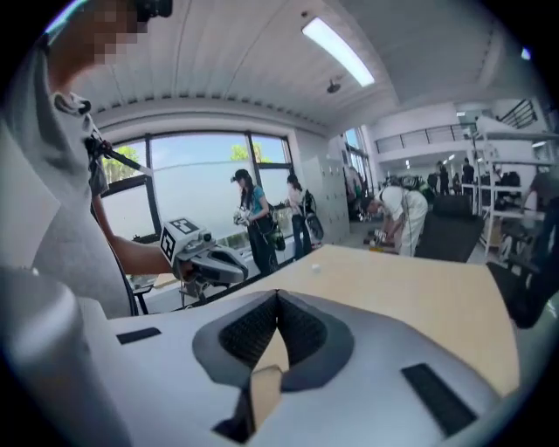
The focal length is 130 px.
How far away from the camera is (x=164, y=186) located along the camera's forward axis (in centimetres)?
149.2

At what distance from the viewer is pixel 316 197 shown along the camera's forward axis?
2.48 meters

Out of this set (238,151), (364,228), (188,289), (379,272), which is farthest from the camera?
(364,228)

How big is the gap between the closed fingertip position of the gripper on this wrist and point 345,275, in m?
0.57

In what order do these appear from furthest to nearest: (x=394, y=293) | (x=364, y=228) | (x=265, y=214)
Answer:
(x=364, y=228)
(x=265, y=214)
(x=394, y=293)

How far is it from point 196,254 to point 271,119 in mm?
2591

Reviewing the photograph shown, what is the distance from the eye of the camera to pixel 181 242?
21.9cm

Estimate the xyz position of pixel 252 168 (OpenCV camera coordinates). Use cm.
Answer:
(-49.0, -101.2, 223.7)

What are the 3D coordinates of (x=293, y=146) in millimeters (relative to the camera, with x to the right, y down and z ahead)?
(272, -1678, 2548)

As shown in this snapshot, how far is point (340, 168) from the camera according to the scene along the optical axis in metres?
2.60

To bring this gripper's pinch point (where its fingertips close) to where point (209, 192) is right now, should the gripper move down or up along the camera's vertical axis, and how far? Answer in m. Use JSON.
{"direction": "up", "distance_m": 0.569}

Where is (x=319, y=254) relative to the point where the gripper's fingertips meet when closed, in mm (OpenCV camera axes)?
(257, 134, 710)

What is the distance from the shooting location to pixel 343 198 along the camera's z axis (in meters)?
2.70

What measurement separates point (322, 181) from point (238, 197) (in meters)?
1.53

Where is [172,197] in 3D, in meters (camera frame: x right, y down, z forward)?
(-1.552, -0.398, 1.577)

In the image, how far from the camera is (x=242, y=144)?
2133 millimetres

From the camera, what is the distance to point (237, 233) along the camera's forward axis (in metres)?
2.22

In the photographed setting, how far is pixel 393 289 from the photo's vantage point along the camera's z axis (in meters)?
0.38

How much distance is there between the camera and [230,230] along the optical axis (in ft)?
7.03

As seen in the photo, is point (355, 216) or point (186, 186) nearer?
point (186, 186)

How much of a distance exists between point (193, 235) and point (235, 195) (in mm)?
2062

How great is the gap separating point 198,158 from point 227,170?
1.653 feet

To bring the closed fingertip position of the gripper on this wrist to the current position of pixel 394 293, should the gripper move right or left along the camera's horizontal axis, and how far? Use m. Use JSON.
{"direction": "right", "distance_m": 0.419}

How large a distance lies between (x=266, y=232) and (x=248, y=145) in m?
1.67

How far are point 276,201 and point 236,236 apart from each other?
1020 mm

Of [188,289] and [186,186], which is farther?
[186,186]
